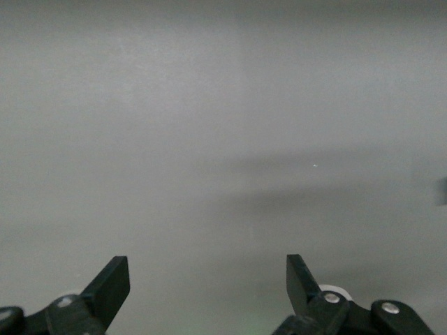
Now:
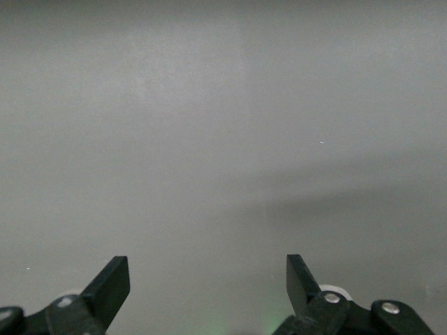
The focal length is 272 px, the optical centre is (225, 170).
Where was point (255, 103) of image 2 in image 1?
[250, 121]
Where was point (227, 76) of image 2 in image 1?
[222, 90]
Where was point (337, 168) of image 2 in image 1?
[328, 192]
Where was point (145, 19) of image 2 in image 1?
[137, 20]
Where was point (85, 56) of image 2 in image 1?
[66, 55]
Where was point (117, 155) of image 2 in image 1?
[97, 166]
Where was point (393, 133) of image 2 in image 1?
[386, 161]
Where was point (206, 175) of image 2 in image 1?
[193, 192]
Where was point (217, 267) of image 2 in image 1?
[198, 286]
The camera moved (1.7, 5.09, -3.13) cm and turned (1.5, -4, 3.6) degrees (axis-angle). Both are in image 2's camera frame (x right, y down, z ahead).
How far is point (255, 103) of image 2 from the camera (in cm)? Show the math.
Match in image 1: (250, 121)
Lens distortion: small
With the camera's turn undone = (250, 121) rotated by (-1.5, 4, -3.6) degrees = (266, 126)
Disparity in y = 126 - 103 = 23 px
Pixels from centre = 126 - 170 = -44 px
Depth = (focal length * move down - pixels from centre * move ahead) / disparity = (272 * 5.09 - (-44) * (-3.13)) / 23 = (1384.48 - 137.72) / 23 = 1246.76 / 23 = 54.2 cm
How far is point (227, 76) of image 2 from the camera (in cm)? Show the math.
Match in image 1: (222, 90)
Lens distortion: small
With the camera's turn undone = (222, 90) rotated by (-1.5, 4, -3.6) degrees = (236, 97)
Disparity in y = 97 - 76 = 21 px
Pixels from centre = 97 - 170 = -73 px
Depth = (focal length * move down - pixels from centre * move ahead) / disparity = (272 * 5.09 - (-73) * (-3.13)) / 21 = (1384.48 - 228.49) / 21 = 1155.99 / 21 = 55.0 cm
